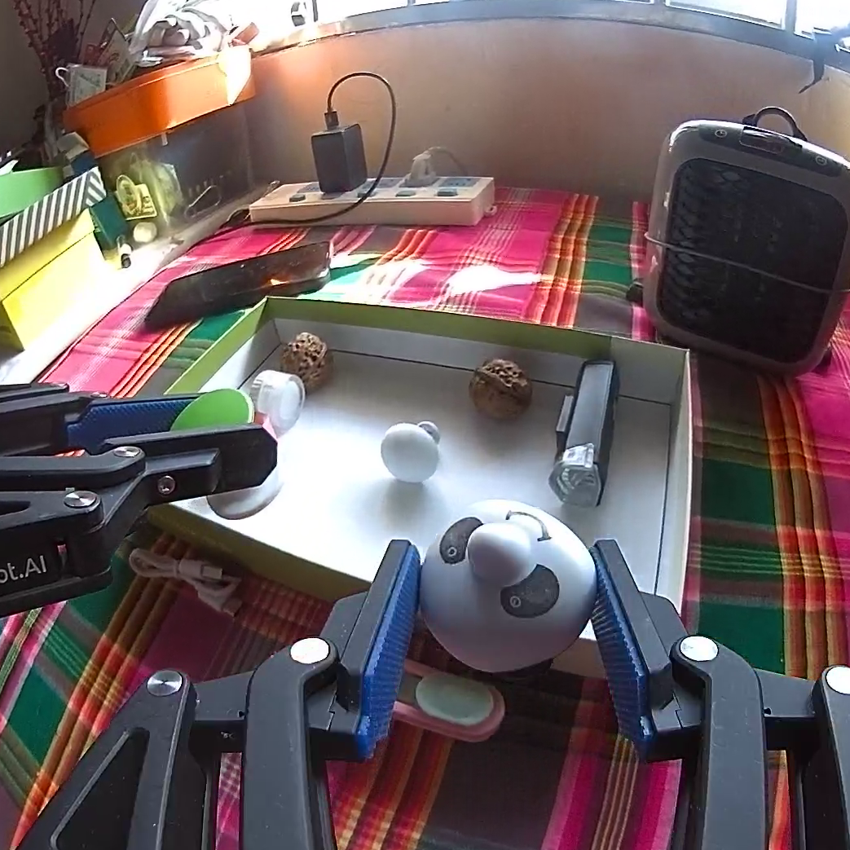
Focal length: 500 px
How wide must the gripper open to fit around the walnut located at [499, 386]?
0.029 m.
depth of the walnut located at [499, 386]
0.226 m.
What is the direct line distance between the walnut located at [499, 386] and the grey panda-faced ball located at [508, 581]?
0.133 m.
